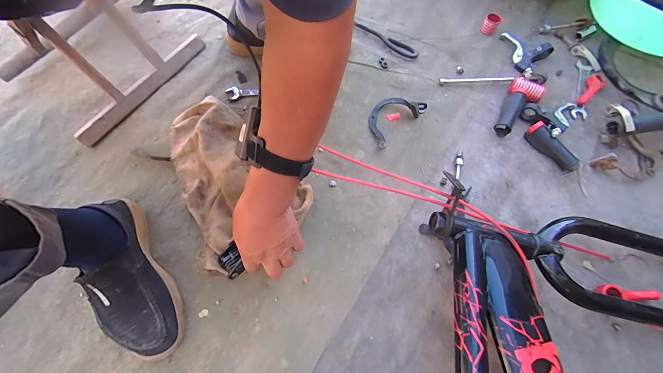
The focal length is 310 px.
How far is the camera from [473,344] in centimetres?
37.0

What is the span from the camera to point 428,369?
448 millimetres

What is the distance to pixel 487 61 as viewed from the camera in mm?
668

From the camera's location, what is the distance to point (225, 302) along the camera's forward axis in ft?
1.62

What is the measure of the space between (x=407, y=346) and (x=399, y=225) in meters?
0.19

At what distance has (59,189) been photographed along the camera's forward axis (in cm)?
57.4

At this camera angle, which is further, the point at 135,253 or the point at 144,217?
the point at 144,217

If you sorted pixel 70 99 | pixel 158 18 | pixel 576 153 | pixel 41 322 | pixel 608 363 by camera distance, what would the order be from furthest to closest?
pixel 158 18 > pixel 70 99 > pixel 576 153 > pixel 41 322 > pixel 608 363

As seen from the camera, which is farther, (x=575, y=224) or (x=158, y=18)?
(x=158, y=18)

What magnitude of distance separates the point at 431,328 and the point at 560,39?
68.0cm

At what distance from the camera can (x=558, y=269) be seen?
43.0 centimetres

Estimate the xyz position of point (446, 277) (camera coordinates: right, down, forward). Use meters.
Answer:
(0.187, 0.147, 0.503)

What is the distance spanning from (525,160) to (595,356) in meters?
0.32

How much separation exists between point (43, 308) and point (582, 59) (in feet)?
3.57

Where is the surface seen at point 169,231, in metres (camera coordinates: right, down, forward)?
(-0.280, 0.078, 0.538)

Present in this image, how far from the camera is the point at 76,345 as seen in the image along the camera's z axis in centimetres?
47.5

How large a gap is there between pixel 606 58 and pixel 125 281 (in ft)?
3.15

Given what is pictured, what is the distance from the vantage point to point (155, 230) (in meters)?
0.54

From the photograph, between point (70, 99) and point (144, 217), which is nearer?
point (144, 217)

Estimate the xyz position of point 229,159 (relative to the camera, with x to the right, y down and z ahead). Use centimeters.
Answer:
(-17.8, -4.7, 54.0)

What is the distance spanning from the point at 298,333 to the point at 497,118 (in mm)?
537

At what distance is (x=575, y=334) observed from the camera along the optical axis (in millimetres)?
461

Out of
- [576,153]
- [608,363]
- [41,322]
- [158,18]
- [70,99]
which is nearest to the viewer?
[608,363]
